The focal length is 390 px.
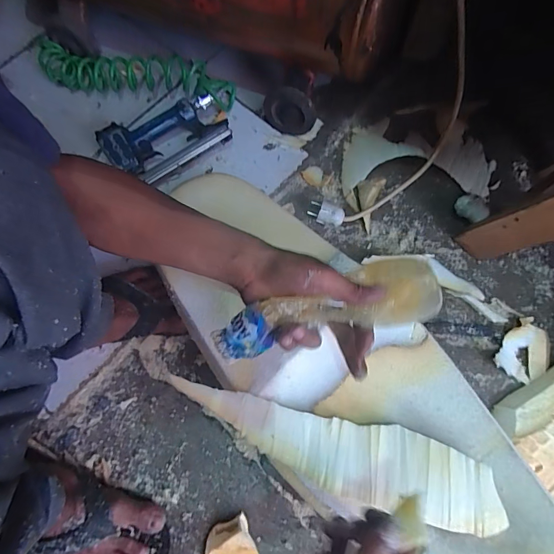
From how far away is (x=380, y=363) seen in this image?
18.89 inches

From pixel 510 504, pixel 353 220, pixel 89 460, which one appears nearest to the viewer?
pixel 510 504

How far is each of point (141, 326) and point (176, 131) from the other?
0.352 m

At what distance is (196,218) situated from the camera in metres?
0.385

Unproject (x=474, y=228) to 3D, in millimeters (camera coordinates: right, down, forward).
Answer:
(301, -74, 586)

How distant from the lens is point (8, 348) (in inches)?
12.27

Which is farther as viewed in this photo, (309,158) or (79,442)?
(309,158)

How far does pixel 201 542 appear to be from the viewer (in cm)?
52.2

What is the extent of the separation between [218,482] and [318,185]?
503 mm

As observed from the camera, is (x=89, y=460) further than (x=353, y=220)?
No

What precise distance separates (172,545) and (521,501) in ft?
1.414

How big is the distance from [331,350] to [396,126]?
0.476 m

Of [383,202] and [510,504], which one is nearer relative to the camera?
[510,504]

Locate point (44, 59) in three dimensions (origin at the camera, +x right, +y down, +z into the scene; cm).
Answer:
(-42.7, -39.9, 71.4)

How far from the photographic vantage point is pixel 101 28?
2.582 feet

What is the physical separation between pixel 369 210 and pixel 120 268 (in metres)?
0.422

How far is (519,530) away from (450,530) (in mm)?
68

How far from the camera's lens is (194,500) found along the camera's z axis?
53.8 centimetres

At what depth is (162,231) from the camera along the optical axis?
0.379 metres

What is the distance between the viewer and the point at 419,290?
1.168 feet

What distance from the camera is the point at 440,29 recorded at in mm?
687

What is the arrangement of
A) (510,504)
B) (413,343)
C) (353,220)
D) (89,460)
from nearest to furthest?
(510,504) → (413,343) → (89,460) → (353,220)

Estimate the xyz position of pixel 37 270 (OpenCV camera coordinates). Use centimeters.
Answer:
(-14.8, -0.4, 24.0)
